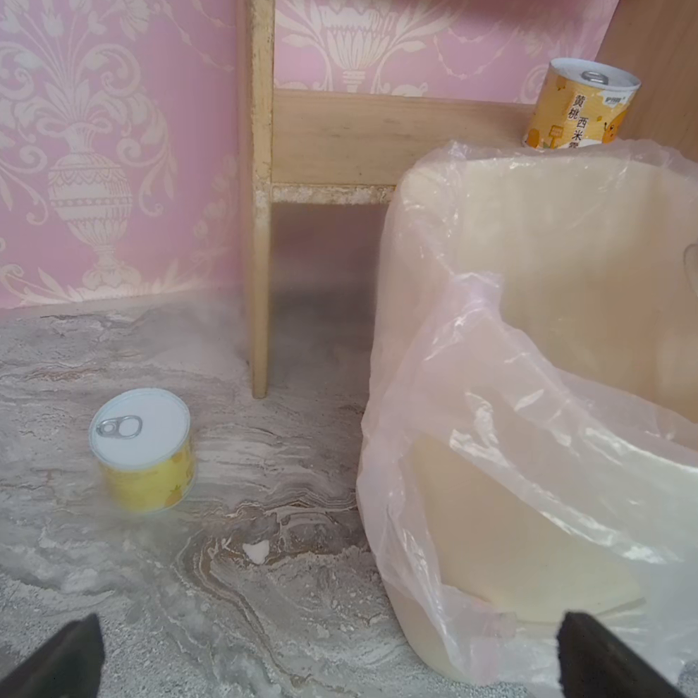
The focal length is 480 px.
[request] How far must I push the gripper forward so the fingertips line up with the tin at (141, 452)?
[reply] 230 millimetres.
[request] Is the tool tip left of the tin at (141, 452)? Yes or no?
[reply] No.
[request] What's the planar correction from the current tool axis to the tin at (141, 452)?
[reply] 142 millimetres left / 125 millimetres down.
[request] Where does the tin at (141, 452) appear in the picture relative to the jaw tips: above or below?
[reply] Above.
